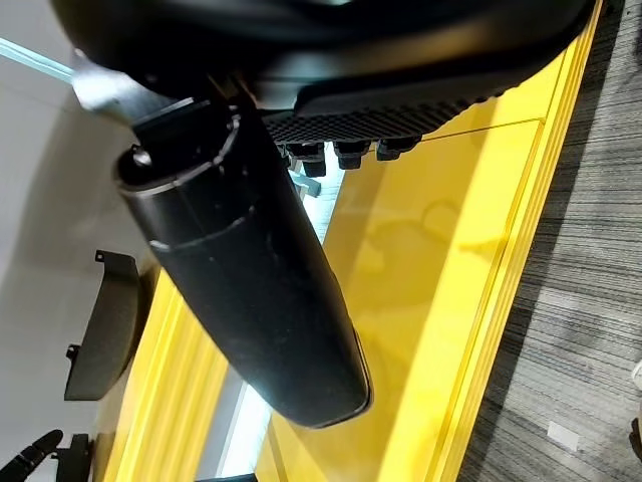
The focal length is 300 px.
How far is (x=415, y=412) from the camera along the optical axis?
408 millimetres

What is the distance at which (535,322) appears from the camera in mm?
529

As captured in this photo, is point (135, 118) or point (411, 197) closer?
point (135, 118)

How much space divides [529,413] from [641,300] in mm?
239

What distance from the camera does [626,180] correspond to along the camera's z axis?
0.48 meters

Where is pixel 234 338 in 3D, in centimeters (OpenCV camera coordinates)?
(-1.9, 1.9, 6.6)

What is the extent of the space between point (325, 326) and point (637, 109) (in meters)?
0.71

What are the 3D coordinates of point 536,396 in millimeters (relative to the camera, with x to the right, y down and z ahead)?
(356, 239, 500)

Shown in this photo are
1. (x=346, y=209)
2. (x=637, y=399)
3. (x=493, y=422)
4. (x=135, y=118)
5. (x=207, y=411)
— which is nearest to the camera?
(x=135, y=118)

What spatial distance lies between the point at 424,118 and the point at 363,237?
0.57 meters

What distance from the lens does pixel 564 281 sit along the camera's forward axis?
51.3cm

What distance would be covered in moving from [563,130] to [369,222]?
1.082 feet

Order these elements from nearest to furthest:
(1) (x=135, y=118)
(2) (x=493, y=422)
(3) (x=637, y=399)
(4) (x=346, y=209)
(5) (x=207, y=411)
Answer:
(1) (x=135, y=118)
(5) (x=207, y=411)
(3) (x=637, y=399)
(2) (x=493, y=422)
(4) (x=346, y=209)

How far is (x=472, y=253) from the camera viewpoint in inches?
16.01

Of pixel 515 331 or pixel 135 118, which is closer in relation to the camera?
pixel 135 118

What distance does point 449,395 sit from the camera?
36.9 centimetres

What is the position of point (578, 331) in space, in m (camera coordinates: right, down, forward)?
(0.408, 0.127, 0.479)

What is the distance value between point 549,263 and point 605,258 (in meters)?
0.08

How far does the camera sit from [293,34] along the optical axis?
43 mm

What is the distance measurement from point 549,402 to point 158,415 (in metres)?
0.57

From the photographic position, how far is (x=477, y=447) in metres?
0.55

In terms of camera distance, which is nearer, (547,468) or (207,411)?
(207,411)

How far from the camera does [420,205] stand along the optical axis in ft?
1.71
